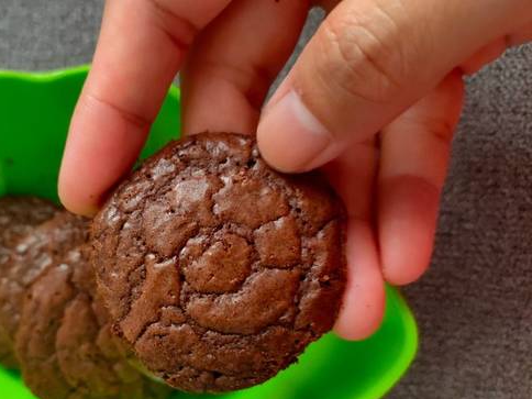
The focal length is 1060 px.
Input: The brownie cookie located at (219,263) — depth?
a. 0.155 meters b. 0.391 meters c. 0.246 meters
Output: c
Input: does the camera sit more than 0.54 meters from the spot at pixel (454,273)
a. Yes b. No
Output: b
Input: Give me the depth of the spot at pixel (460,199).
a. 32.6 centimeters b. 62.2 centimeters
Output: a
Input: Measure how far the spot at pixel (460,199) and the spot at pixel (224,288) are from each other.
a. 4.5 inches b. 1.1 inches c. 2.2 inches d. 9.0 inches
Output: a
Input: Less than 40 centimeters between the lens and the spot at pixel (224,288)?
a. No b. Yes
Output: b
